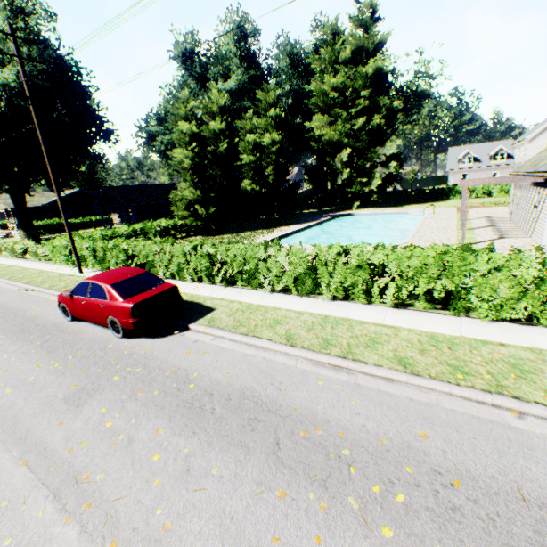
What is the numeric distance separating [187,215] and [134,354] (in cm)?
2238

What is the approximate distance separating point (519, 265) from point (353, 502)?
7323mm

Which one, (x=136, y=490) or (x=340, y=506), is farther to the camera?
(x=136, y=490)

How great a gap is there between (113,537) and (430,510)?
3737mm

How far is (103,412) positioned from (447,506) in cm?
565

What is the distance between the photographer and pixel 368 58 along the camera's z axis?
35039mm

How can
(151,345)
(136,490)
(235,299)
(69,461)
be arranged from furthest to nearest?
(235,299) → (151,345) → (69,461) → (136,490)

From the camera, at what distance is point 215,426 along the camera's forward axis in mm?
4841

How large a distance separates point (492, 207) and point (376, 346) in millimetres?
32177

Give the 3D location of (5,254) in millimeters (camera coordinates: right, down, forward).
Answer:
(-23160, -1663, 24645)

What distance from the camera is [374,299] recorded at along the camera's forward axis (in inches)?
369

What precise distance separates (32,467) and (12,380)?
337 cm

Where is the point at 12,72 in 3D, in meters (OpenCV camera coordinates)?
(-21.13, -16.29, 23.05)

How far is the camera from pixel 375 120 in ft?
114

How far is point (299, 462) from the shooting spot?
4.06 metres

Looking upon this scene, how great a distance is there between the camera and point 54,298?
12548mm

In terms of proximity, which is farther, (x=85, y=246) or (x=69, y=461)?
(x=85, y=246)

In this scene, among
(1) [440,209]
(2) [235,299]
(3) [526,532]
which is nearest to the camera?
(3) [526,532]

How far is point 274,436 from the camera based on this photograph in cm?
454

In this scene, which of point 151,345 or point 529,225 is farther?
point 529,225

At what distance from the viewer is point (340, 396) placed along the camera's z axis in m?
5.26

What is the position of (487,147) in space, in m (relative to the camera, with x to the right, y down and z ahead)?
(41.91, -24.68, 55.71)

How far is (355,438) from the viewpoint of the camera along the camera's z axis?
14.3 ft
